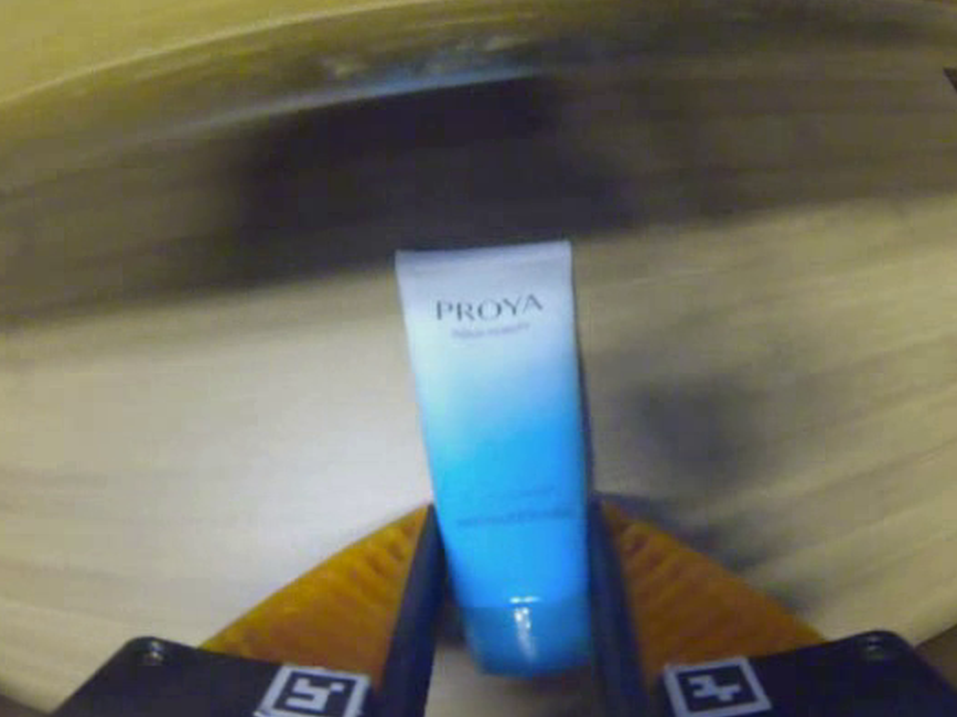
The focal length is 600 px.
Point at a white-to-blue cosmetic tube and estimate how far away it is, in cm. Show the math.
Position in the image: (498, 436)
Edges: (426, 468), (588, 453)
Size in the image = sqrt((588 - 426)^2 + (468 - 453)^2) = 163 px
Physical size ≈ 3.5 cm
Depth = focal length * physical size / size in the image = 600 * 3.5 / 163 = 12.9 cm
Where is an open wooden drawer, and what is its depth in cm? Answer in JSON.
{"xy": [154, 436], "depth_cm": 14.2}
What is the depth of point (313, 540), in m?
0.136
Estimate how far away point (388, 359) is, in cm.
15.3
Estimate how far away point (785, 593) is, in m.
0.135
